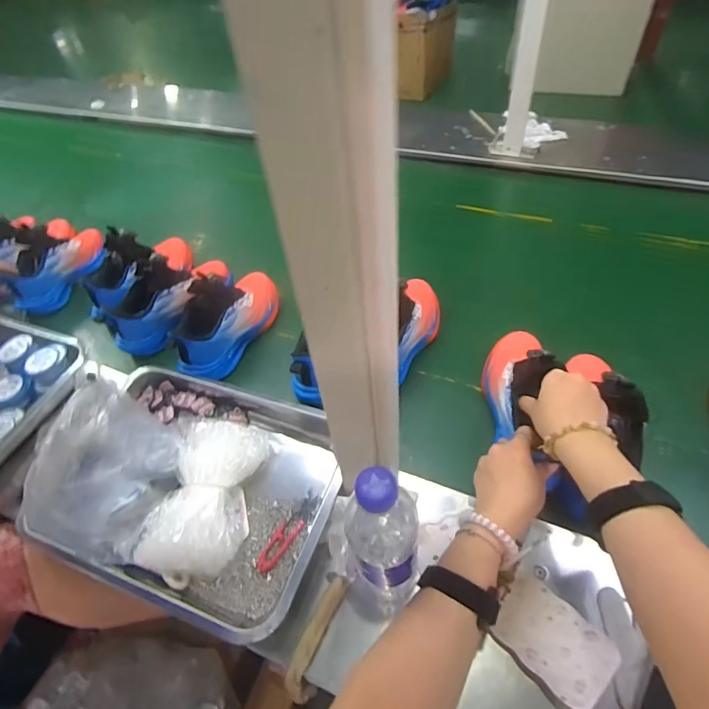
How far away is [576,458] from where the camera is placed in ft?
1.356

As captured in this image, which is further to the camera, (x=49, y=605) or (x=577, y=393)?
(x=49, y=605)

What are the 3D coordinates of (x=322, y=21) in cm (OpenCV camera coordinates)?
(-1.2, -12.0, 16.1)

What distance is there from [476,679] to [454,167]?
3.241 ft

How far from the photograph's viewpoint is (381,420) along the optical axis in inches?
15.51

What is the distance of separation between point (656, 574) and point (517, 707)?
22.0cm

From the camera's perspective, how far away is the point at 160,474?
21.32 inches

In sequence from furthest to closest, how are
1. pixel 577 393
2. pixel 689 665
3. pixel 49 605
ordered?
pixel 49 605 > pixel 577 393 > pixel 689 665

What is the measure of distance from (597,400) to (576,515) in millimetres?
121

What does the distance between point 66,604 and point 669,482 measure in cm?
82.1

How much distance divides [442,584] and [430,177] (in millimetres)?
933

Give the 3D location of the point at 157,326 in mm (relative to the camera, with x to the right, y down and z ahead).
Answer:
(-337, -49, 763)

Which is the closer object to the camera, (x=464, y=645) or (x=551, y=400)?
(x=464, y=645)

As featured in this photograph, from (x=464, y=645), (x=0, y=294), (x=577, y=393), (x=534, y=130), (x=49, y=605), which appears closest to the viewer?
(x=464, y=645)

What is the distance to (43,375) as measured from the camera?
65.8 cm

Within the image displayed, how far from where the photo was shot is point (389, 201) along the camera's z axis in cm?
23.5

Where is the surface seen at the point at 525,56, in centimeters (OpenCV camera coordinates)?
(34.8, -60.8, 90.6)

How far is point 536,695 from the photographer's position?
1.406 ft

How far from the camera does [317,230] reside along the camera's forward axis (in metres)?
0.231

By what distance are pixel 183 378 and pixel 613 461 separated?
0.548 m

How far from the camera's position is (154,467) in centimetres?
55.6

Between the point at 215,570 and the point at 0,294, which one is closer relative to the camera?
the point at 215,570

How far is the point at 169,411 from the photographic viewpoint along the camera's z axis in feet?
2.035
